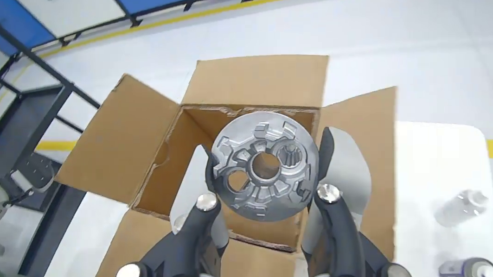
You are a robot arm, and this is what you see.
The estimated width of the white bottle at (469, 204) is 37 mm.
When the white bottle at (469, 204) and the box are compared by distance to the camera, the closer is the white bottle.
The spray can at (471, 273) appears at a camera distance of 273 mm.
